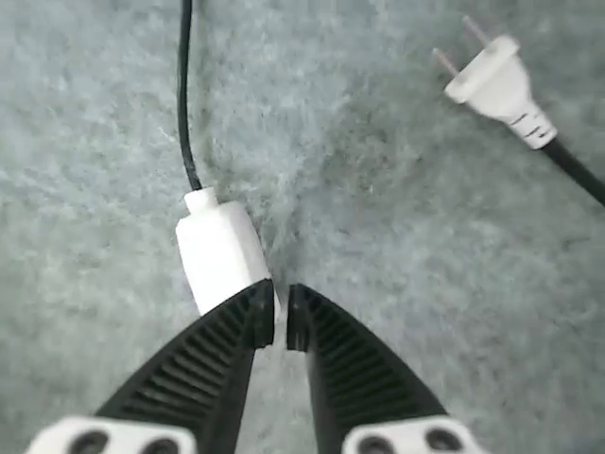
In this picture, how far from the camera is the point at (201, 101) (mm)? Its depth is about 157 mm.
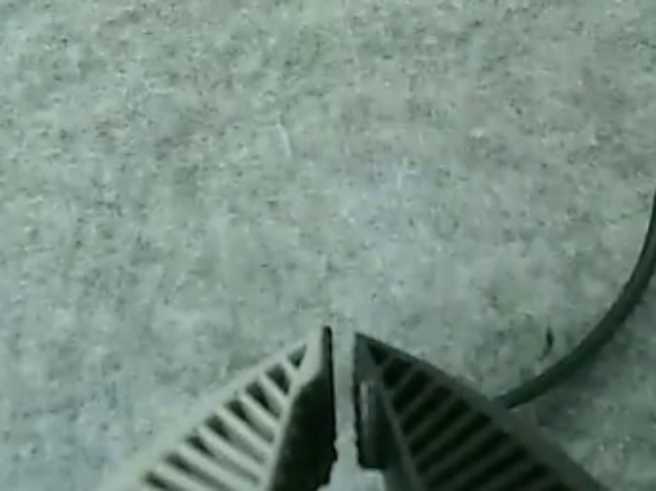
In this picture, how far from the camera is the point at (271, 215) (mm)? Its depth is about 207 mm.
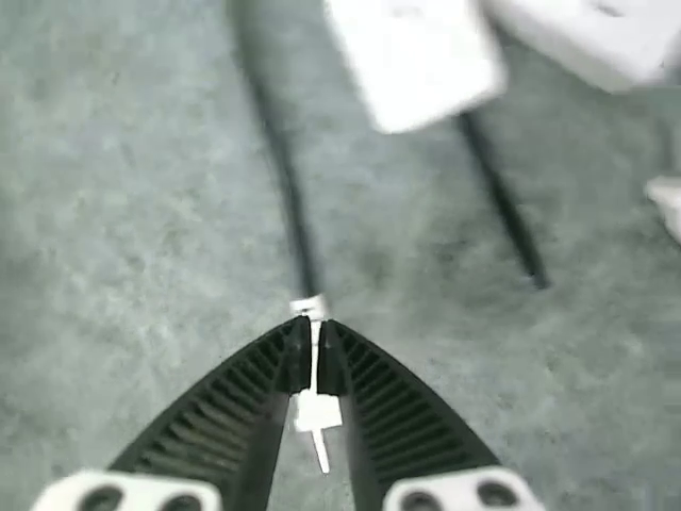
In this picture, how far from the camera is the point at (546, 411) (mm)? Its depth is about 154 mm.
